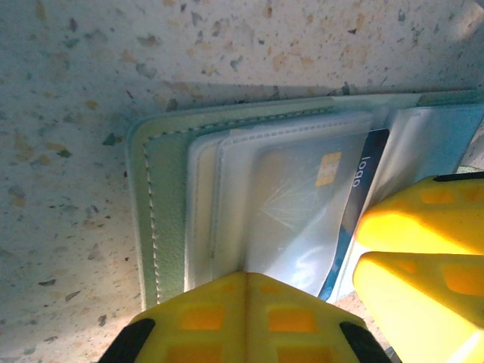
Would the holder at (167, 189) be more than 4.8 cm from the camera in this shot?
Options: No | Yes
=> Yes
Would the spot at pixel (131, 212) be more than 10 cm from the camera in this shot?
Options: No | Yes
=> No
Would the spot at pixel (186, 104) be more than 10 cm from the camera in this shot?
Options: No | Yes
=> No
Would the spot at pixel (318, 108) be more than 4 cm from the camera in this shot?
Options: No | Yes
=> Yes
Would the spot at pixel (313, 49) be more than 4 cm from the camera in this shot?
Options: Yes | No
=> Yes
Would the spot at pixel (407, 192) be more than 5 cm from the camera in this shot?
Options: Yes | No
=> Yes
